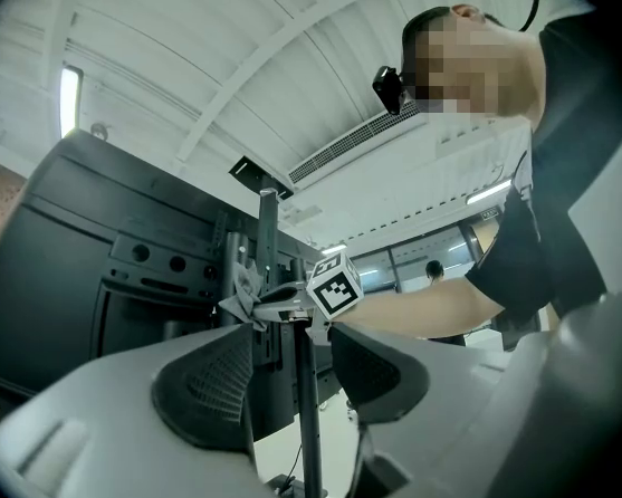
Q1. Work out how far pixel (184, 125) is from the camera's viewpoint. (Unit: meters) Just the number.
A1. 1.09

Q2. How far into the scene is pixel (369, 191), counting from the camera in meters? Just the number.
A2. 1.93

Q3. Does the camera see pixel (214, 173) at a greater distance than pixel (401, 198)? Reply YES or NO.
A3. NO.

